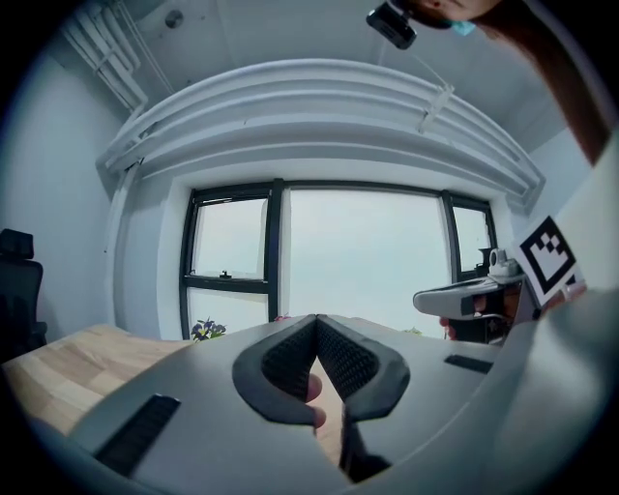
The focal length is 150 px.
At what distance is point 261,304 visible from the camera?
1.088m

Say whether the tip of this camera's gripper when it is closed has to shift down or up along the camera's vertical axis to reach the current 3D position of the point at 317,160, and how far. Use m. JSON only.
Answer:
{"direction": "up", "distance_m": 0.655}

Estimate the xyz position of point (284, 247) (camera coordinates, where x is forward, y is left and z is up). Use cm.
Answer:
(116.2, 21.5, -1.5)

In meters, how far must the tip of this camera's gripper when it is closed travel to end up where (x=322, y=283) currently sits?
1.042

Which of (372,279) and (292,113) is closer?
(292,113)

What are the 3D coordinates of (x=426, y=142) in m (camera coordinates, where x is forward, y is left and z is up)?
(0.857, -0.935, 0.849)

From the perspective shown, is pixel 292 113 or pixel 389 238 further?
pixel 389 238

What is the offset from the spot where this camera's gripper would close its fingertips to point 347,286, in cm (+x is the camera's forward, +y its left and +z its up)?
(99.8, -27.6, -26.6)

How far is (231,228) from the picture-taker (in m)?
1.191

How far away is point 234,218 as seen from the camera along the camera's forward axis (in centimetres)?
119.9

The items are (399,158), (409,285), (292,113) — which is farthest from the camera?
(409,285)

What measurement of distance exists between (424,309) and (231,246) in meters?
1.331

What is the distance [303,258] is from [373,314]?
73.5cm

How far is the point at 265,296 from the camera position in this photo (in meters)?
1.093

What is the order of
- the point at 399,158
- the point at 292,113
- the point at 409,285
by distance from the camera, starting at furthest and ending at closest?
the point at 409,285
the point at 399,158
the point at 292,113

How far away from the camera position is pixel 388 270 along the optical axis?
110.8 cm

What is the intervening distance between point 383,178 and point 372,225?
42.1 centimetres

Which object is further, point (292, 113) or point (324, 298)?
point (324, 298)

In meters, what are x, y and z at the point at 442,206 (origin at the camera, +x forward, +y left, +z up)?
(1.150, -1.316, 0.401)

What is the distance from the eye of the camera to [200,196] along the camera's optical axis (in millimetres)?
1195

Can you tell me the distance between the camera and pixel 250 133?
0.899m

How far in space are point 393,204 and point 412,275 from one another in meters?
0.640

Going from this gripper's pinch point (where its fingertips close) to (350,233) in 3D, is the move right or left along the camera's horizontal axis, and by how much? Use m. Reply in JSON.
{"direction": "right", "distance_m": 0.309}

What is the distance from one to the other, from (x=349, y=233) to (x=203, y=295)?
140.5 cm

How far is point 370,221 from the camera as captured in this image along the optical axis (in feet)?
3.820

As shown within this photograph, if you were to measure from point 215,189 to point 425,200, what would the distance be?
202.8 centimetres

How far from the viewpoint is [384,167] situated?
95.9 centimetres
